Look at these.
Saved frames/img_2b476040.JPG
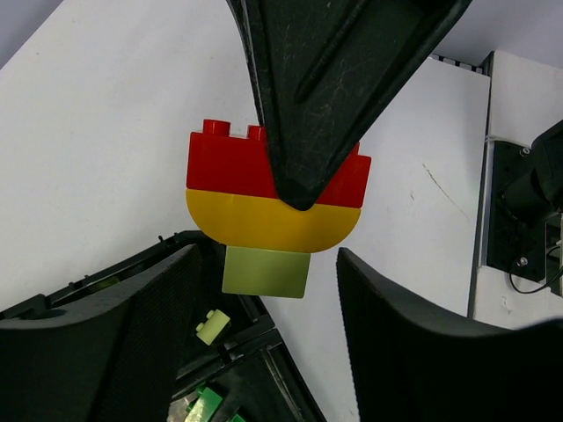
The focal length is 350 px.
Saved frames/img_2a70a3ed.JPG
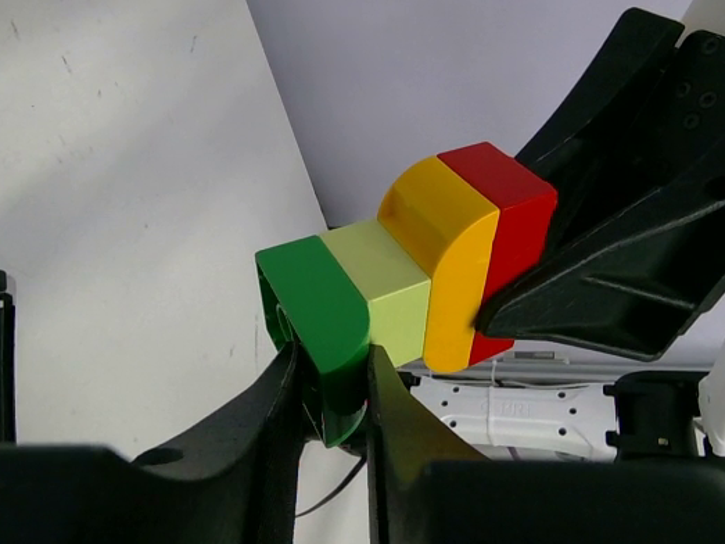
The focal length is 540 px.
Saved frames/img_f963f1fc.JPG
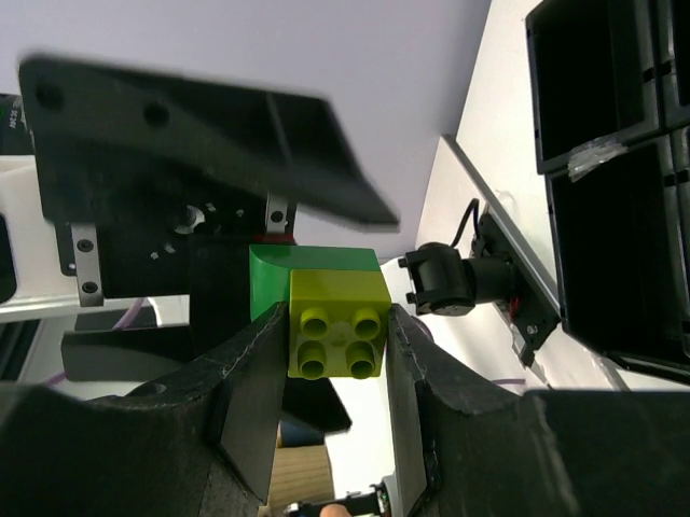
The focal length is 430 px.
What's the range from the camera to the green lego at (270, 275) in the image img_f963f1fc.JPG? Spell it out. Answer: Sixteen centimetres
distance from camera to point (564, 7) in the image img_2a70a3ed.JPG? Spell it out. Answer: Fifty-five centimetres
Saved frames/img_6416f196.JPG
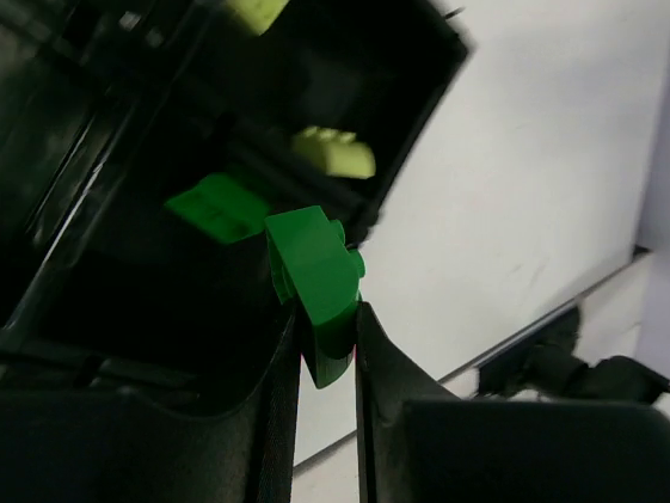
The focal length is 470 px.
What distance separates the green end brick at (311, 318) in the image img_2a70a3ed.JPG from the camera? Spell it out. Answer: Thirteen centimetres
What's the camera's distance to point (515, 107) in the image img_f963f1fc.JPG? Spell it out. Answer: Fifty-three centimetres
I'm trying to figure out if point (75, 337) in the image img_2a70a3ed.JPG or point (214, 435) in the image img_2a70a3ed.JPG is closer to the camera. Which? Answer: Point (214, 435) in the image img_2a70a3ed.JPG
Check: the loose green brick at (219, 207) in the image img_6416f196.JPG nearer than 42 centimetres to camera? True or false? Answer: True
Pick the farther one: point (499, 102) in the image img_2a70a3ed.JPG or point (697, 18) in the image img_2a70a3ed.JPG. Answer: Point (499, 102) in the image img_2a70a3ed.JPG
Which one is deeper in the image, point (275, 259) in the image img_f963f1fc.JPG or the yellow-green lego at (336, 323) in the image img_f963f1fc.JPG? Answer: Point (275, 259) in the image img_f963f1fc.JPG
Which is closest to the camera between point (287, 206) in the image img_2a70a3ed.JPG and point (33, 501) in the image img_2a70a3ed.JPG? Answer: Point (33, 501) in the image img_2a70a3ed.JPG
